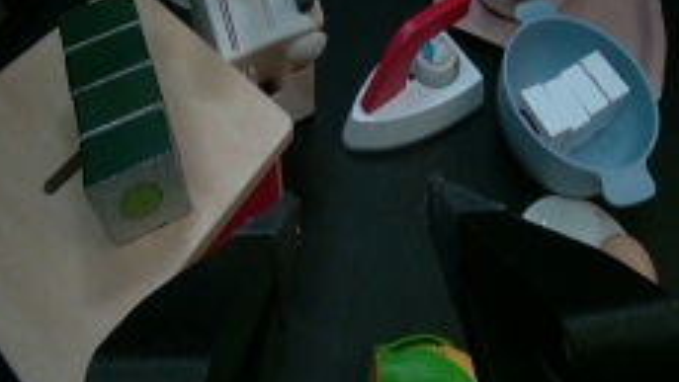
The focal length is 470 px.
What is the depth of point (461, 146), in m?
0.41
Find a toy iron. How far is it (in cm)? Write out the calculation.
Pixel: (422, 84)
Opposite edges: (391, 42), (443, 128)
Apparent span = sqrt((443 - 391)^2 + (128 - 42)^2) = 100 px
Real span: about 8.2 cm
Distance from the camera = focal length * real span / apparent span = 470 * 8.2 / 100 = 38.5 cm
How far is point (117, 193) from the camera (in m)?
0.22
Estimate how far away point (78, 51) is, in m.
0.26
